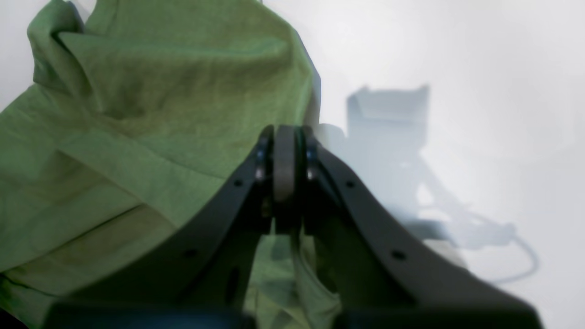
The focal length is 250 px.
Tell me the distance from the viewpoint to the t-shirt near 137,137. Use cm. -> 16.9cm
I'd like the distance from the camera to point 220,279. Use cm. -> 6.1cm
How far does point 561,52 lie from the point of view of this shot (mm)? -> 111mm
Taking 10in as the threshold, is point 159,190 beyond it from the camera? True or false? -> false
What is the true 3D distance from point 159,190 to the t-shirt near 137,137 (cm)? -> 3.9cm
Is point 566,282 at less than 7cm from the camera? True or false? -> false
